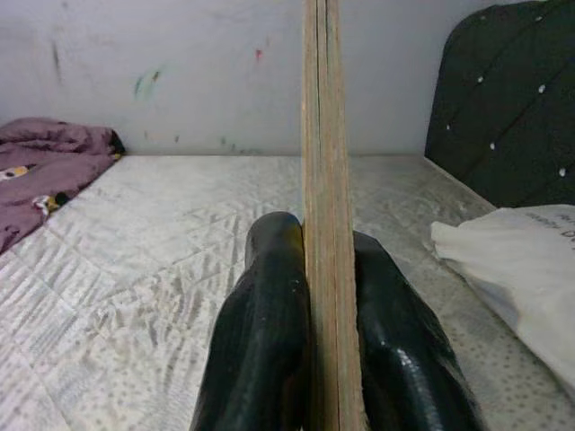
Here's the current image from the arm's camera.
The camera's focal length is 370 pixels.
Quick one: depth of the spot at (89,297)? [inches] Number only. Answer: 28
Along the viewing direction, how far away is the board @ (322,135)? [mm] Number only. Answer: 77
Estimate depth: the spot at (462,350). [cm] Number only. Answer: 62
